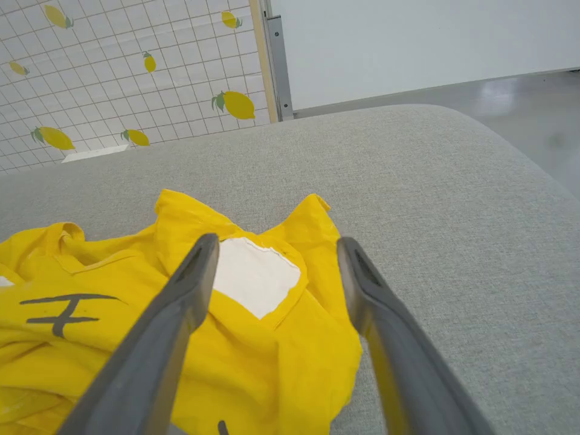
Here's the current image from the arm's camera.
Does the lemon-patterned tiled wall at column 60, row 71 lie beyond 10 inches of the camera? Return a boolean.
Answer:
true
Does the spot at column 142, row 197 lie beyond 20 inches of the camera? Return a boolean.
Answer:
false
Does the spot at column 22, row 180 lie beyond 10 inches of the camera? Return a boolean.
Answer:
true
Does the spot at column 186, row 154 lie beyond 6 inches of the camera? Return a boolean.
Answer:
true
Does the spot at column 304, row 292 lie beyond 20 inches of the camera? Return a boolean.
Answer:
false
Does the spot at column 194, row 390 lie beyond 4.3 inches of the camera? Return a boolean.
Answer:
true
